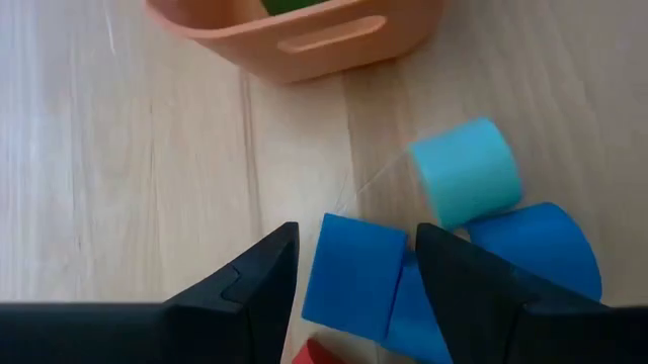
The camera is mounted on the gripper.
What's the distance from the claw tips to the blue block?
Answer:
11 millimeters
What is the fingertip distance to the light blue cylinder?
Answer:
45 millimeters
